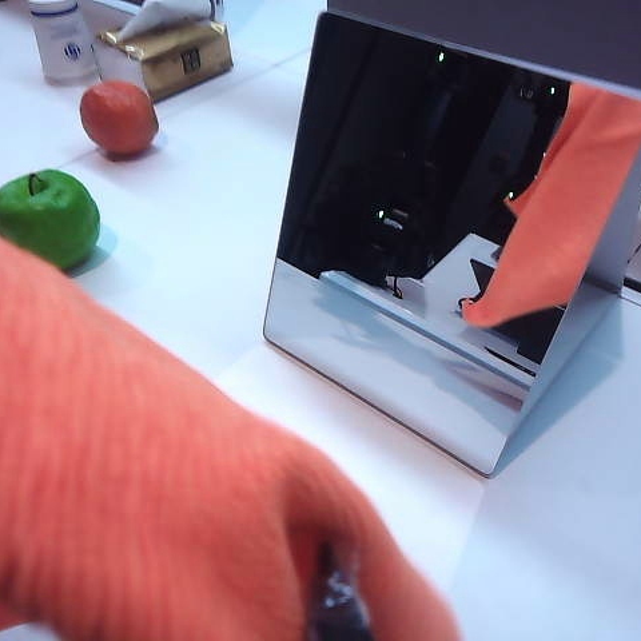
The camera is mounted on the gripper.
How far does the TCP still need to travel forward to reach the level of the cloth @ (562,212)? (Unit: mm) Roughly is fine. Say it as you would aloud. Two hundred twenty-two millimetres.
How far back from the lens is the green apple? (Unit: mm) Roughly is fine. Say it as you would aloud. Four hundred sixty-seven millimetres.
Should the hand be moved left or right to match up with the cloth @ (562,212)? Right.
how far left-right is the green apple relative to the hand
(Unit: mm) Roughly is fine. Say it as you would aloud. Left: two hundred thirty-one millimetres.
